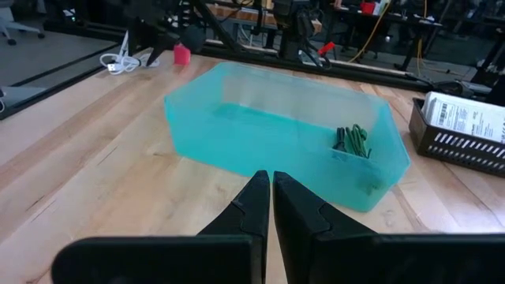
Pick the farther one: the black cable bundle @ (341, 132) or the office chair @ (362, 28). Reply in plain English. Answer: The more distant is the office chair.
